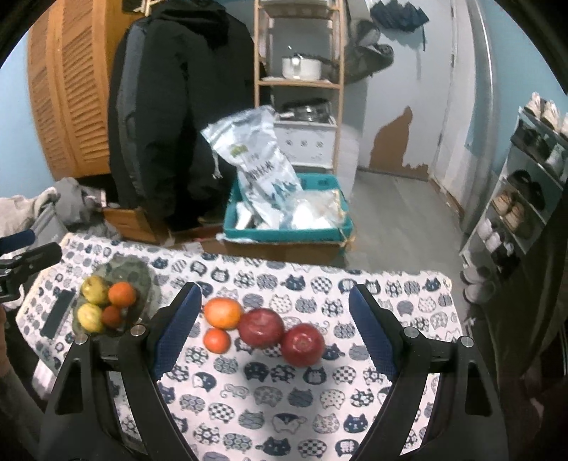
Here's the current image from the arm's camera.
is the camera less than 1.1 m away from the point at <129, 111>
Yes
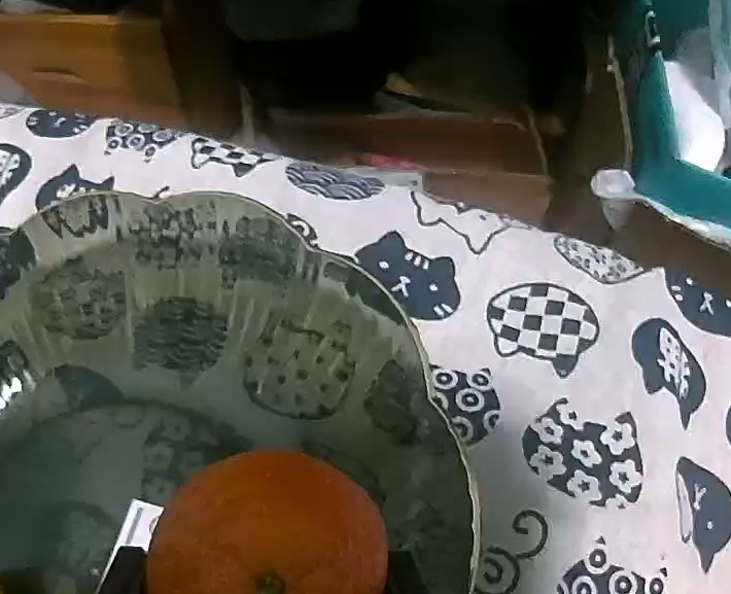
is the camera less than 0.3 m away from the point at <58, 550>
Yes
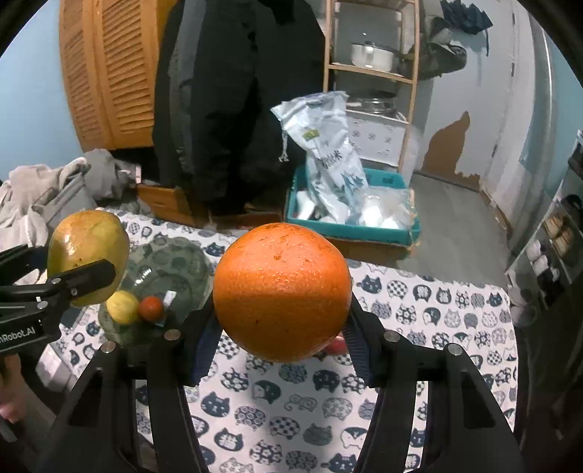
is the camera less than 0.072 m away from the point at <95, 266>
No
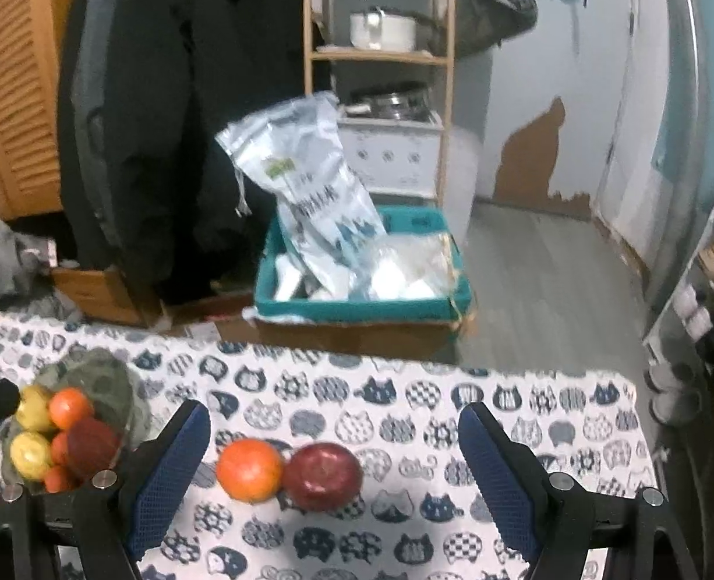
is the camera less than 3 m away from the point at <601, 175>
Yes
